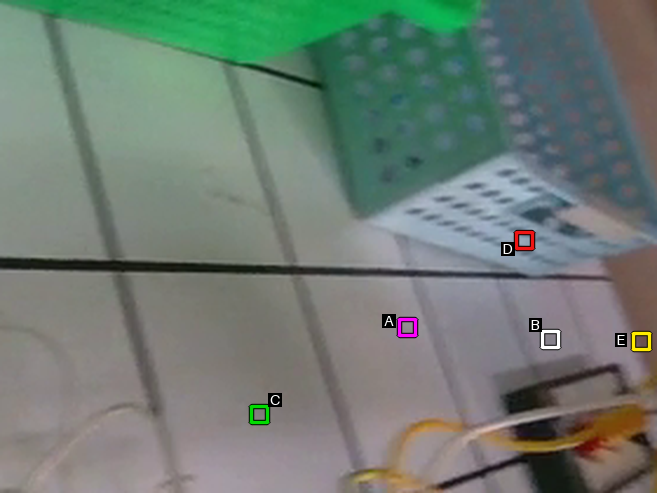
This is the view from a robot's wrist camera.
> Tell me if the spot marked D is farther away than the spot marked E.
nope
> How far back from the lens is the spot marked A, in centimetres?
43.8
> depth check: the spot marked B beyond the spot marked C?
yep
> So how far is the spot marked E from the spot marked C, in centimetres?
51.0
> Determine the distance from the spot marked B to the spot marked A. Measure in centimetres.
16.4
